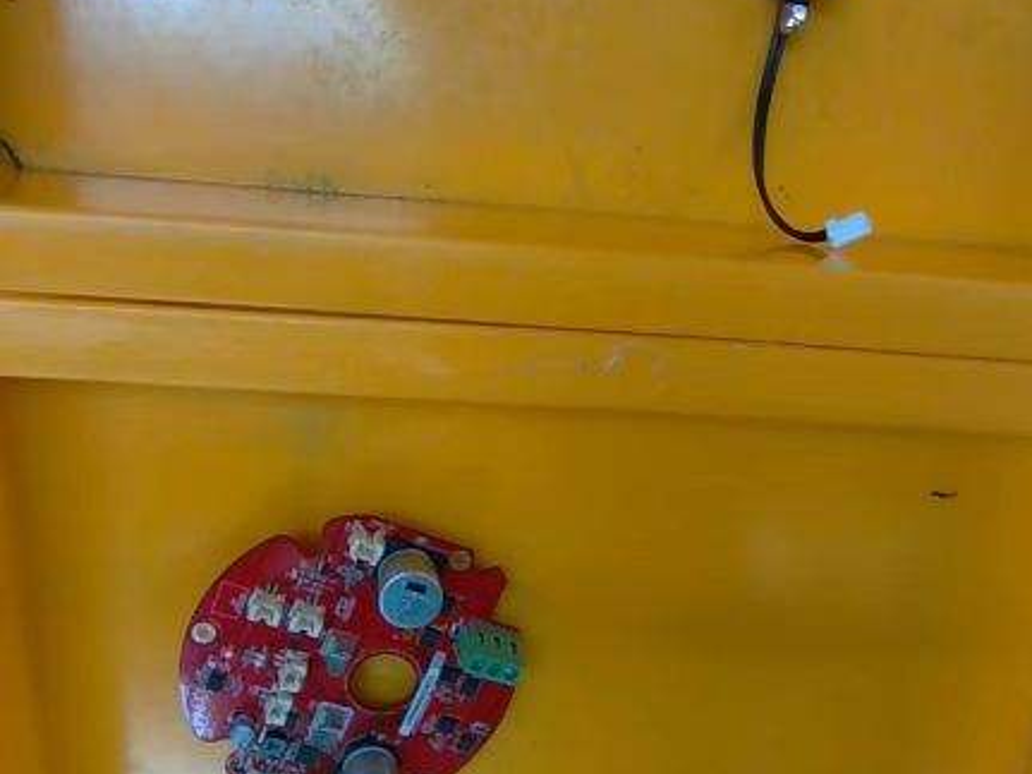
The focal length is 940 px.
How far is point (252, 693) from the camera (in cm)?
25.5
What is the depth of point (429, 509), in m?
0.255
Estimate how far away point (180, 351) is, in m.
0.176
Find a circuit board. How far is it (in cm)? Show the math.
Pixel: (276, 657)
Edge pixels: (179, 690), (512, 634)
Size in the image = √((512 − 179)² + (690 − 634)²) = 338 px
Real size ≈ 9.1 cm
Distance from the camera = focal length × real size / size in the image = 940 × 9.1 / 338 = 25.3 cm
